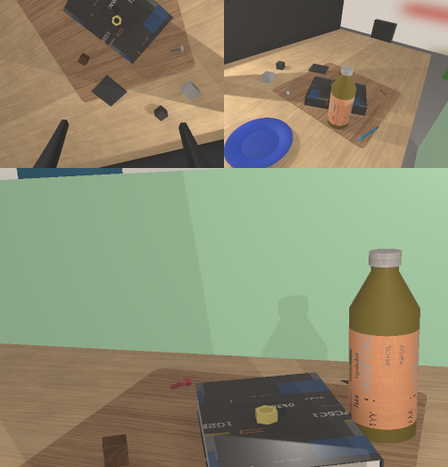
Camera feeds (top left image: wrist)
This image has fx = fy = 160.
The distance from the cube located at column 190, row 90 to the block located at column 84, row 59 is 29.4 cm.
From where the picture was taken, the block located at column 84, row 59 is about 43.1 cm away.
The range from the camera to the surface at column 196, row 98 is 45.1 cm.
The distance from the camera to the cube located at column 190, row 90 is 40.7 cm.
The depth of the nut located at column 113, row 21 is 34.8 cm.
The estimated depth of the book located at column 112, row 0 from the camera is 33.6 cm.
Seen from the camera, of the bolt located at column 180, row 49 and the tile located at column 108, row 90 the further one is the tile.
